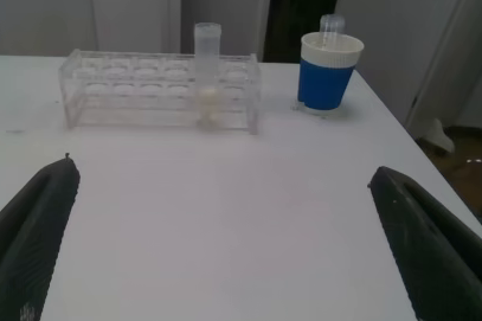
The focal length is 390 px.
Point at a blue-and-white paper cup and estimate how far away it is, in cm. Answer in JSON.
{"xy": [328, 63], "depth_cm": 47.8}
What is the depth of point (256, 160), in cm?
43.7
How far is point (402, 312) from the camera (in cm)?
29.0
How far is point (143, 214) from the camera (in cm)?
36.6
